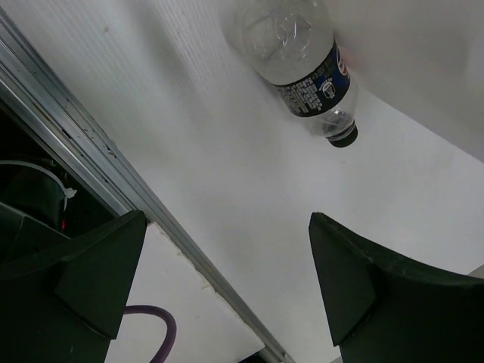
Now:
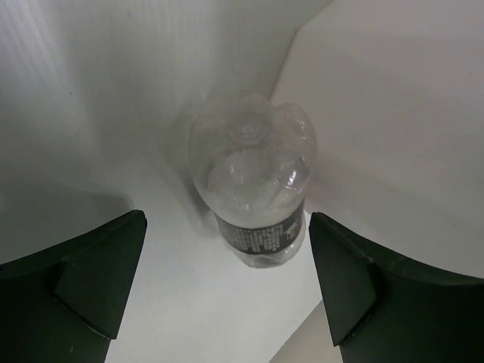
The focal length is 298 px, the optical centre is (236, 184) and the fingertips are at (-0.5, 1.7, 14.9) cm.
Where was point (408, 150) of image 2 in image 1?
out of view
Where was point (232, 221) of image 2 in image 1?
[275, 81]
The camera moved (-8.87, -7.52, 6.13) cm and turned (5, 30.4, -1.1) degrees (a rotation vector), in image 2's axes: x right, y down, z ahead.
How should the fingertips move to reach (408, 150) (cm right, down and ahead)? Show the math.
Match in image 1: out of view, so can't triangulate
Depth ≈ 13.2 cm
Right of the camera = (x - centre x) × depth / focal length = (408 - 236) × 13.2 / 298 = 7.6 cm
Down from the camera = (y - centre y) × depth / focal length = (150 - 184) × 13.2 / 298 = -1.5 cm
From the fingertips = (right, down, depth) - fingertips = (7.6, -1.5, 13.2) - (-0.5, 1.7, 14.9) = (8.1, -3.2, -1.7) cm
Would the fingertips close on that exact spot? no
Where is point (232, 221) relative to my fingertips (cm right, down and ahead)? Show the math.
Match in image 1: (275, 81)
Lens distortion: small
Corrected for the turn = (275, 81) rotated by (-5, -30.4, 1.1) degrees = (113, 103)
Disparity in x = 113 - 232 = -119 px
Pixels from centre = 113 - 236 = -123 px
Depth = (focal length × move right - pixels from centre × move ahead) / disparity = (298 × (-8.87) - (-123) × 6.13) / (-119) = (-2643.26 - (-753.99)) / (-119) = -1889.27 / (-119) = 15.9 cm
Right of the camera = (x - centre x) × depth / focal length = (232 - 236) × 15.9 / 298 = -0.2 cm
Down from the camera = (y - centre y) × depth / focal length = (221 - 184) × 15.9 / 298 = 2.0 cm
From the fingertips = (right, down, depth) - fingertips = (-0.2, 2.0, 15.9) - (-0.5, 1.7, 14.9) = (0.3, 0.3, 1.0) cm
Would the fingertips close on that exact spot? yes
